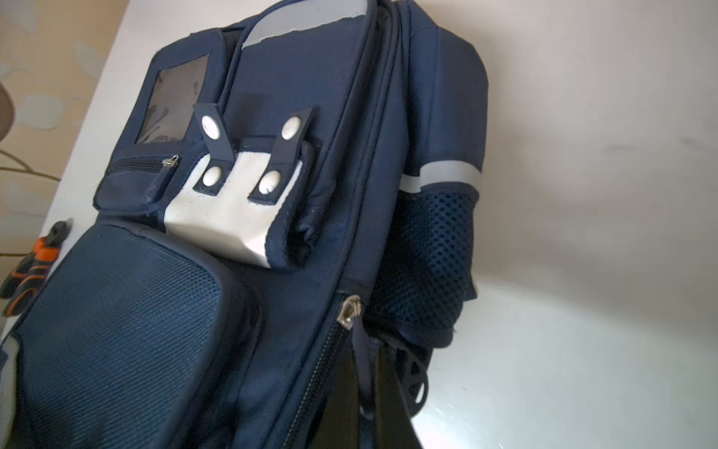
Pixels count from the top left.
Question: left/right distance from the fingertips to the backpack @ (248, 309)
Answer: Left 50 millimetres.

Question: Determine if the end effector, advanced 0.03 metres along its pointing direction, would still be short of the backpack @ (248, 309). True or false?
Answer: False.

